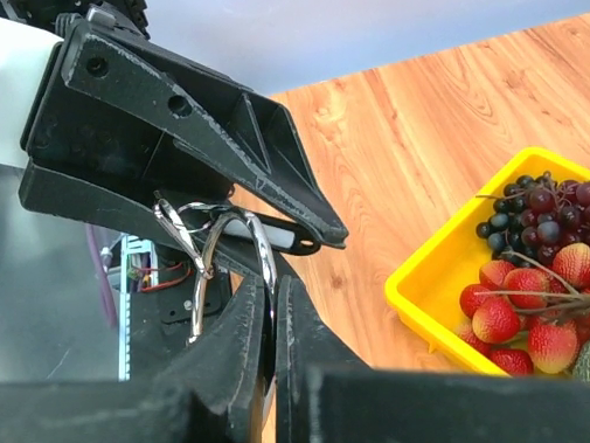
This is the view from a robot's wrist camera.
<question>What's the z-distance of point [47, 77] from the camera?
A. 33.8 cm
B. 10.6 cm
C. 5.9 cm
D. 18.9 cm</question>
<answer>D</answer>
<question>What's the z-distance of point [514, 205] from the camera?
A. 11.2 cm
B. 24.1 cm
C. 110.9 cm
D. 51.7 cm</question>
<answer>D</answer>
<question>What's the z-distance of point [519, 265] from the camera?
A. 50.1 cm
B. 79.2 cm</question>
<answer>A</answer>
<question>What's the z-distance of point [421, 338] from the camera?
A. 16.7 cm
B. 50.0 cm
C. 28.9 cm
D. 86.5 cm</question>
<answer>B</answer>
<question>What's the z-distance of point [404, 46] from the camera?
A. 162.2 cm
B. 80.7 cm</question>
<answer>B</answer>
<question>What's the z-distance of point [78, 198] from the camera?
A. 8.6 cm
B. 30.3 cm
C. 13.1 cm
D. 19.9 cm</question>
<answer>D</answer>
